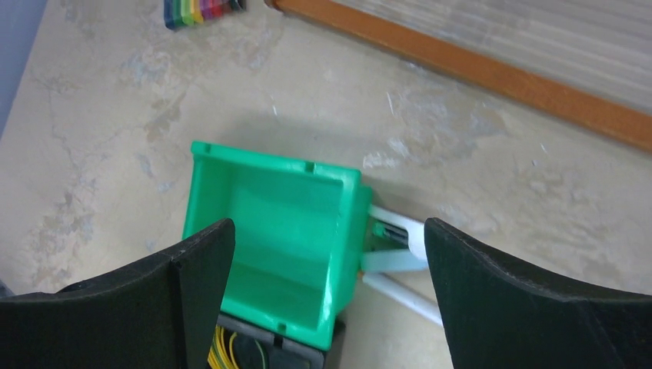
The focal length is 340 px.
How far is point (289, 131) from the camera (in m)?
0.323
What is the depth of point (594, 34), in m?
0.240
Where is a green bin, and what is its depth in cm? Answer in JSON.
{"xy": [269, 223], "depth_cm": 32.3}
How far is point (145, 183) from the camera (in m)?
0.386
